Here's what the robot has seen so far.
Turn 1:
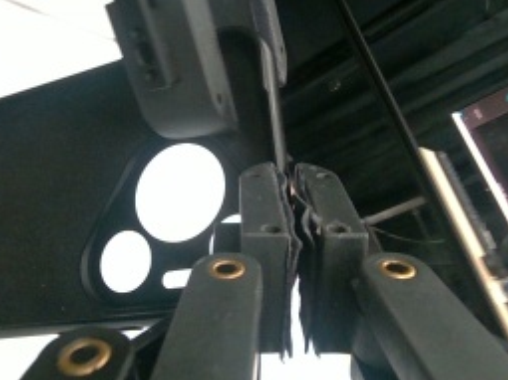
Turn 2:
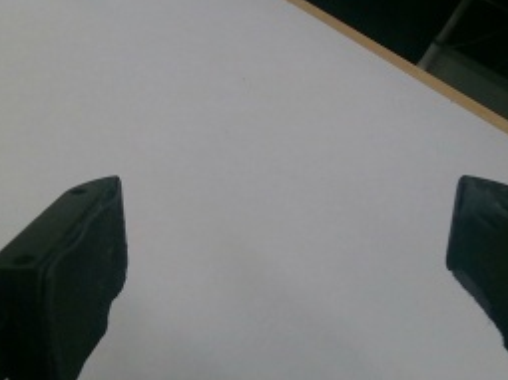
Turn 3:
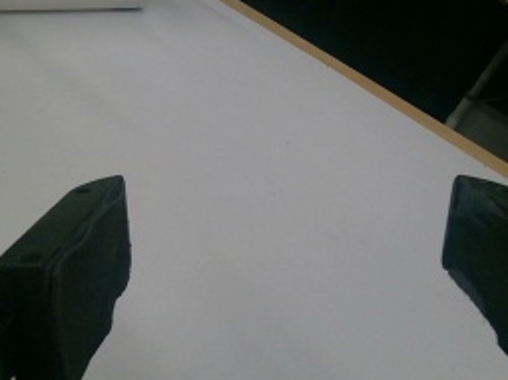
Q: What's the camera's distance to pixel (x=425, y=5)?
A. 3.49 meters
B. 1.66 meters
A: B
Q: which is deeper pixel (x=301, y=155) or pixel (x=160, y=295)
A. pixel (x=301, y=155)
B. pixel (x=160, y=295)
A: A
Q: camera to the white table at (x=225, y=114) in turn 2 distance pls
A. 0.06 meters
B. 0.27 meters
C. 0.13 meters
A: B
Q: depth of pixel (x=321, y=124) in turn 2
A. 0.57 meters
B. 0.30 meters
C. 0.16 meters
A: B
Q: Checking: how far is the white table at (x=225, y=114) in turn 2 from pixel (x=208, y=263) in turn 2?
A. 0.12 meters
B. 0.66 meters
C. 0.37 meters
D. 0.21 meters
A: A
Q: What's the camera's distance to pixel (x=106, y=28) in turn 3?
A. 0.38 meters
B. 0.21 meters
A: A
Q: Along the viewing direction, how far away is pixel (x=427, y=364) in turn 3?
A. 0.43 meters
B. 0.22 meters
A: B
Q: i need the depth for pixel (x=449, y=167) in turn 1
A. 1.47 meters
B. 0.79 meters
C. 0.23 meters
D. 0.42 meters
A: A
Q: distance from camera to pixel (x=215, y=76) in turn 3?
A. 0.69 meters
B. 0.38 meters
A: B
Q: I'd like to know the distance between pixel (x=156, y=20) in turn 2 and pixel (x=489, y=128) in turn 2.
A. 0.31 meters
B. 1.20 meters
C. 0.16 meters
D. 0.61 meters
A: A
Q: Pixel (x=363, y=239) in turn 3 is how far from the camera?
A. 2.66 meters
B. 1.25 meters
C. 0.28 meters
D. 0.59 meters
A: C
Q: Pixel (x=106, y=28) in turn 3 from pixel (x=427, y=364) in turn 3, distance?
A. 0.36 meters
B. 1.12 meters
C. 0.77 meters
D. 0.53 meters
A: A
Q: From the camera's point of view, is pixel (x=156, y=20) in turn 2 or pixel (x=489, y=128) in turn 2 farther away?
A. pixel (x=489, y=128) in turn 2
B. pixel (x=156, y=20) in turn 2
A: A
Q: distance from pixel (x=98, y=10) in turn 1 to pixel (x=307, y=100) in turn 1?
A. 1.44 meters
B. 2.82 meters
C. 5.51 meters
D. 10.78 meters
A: A
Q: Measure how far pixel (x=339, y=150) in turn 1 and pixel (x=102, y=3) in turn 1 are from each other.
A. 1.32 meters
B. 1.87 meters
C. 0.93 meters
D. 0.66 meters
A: B
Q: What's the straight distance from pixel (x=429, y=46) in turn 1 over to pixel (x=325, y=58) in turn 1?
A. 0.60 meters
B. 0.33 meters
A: A
